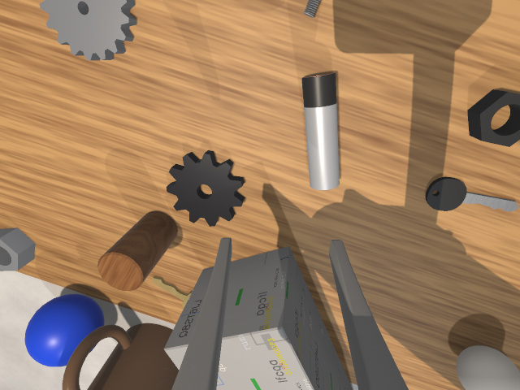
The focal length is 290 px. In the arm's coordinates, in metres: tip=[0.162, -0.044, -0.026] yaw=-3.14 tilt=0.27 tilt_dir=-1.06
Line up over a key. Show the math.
Key: pixel (459, 195)
Spot straight below the gripper: (288, 190)
Error right in the picture: about 0.106 m
Error up in the picture: about 0.007 m
Picture right, in the arm's axes = (cos(yaw), sin(yaw)) = (cos(-3.14), sin(-3.14)) = (-1.000, -0.002)
Picture up, in the arm's axes = (-sin(yaw), cos(yaw)) = (0.002, -1.000)
Move = error right * picture right + error up * picture up = 0.106 * (-1.000, -0.002) + 0.007 * (0.002, -1.000) = (-0.106, -0.007) m
Goal = tip + move = (0.162, -0.044) + (-0.106, -0.007) = (0.056, -0.051) m
Distance to move = sqrt((-0.106)^2 + (-0.007)^2) = 0.106 m
Already lined up (within 0.02 m)? 0.106 >= 0.02, so no
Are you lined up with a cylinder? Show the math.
Cylinder: pixel (137, 251)
Spot straight below the gripper: (288, 190)
Error right in the picture: about -0.089 m
Error up in the picture: about -0.028 m
Picture right, in the arm's axes = (cos(yaw), sin(yaw)) = (cos(-3.14), sin(-3.14)) = (-1.000, -0.002)
Picture up, in the arm's axes = (-sin(yaw), cos(yaw)) = (0.002, -1.000)
Move = error right * picture right + error up * picture up = -0.089 * (-1.000, -0.002) + (-0.028) * (0.002, -1.000) = (0.089, 0.028) m
Goal = tip + move = (0.162, -0.044) + (0.089, 0.028) = (0.251, -0.016) m
Distance to move = sqrt(0.089^2 + 0.028^2) = 0.093 m
Lined up (within 0.02 m)? 0.093 >= 0.02, so no
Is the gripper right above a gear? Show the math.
Gear: pixel (211, 177)
Spot straight below the gripper: (288, 190)
Error right in the picture: about -0.051 m
Error up in the picture: about 0.009 m
Picture right, in the arm's axes = (cos(yaw), sin(yaw)) = (cos(-3.14), sin(-3.14)) = (-1.000, -0.002)
Picture up, in the arm's axes = (-sin(yaw), cos(yaw)) = (0.002, -1.000)
Move = error right * picture right + error up * picture up = -0.051 * (-1.000, -0.002) + 0.009 * (0.002, -1.000) = (0.051, -0.009) m
Goal = tip + move = (0.162, -0.044) + (0.051, -0.009) = (0.213, -0.053) m
Distance to move = sqrt(0.051^2 + (-0.009)^2) = 0.052 m
Lined up (within 0.02 m)? 0.052 >= 0.02, so no
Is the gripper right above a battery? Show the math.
Battery: pixel (322, 130)
Spot straight below the gripper: (288, 190)
Error right in the picture: about 0.017 m
Error up in the picture: about 0.046 m
Picture right, in the arm's axes = (cos(yaw), sin(yaw)) = (cos(-3.14), sin(-3.14)) = (-1.000, -0.002)
Picture up, in the arm's axes = (-sin(yaw), cos(yaw)) = (0.002, -1.000)
Move = error right * picture right + error up * picture up = 0.017 * (-1.000, -0.002) + 0.046 * (0.002, -1.000) = (-0.017, -0.046) m
Goal = tip + move = (0.162, -0.044) + (-0.017, -0.046) = (0.145, -0.090) m
Distance to move = sqrt((-0.017)^2 + (-0.046)^2) = 0.049 m
Lined up (within 0.02 m)? 0.049 >= 0.02, so no
